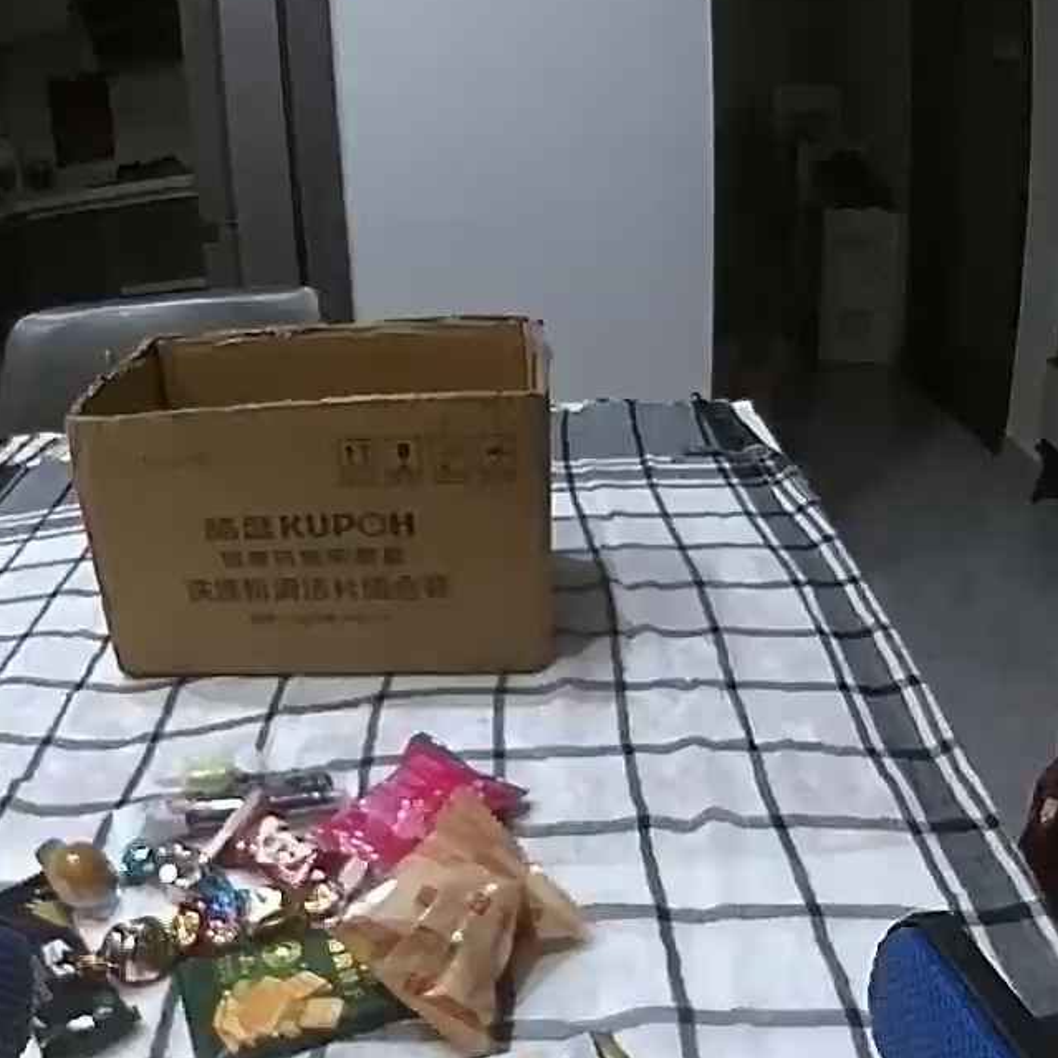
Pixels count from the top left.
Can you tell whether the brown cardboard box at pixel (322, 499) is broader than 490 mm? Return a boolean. false
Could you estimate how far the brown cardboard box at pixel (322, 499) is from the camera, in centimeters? From the lens, the brown cardboard box at pixel (322, 499) is about 47.3 cm away.
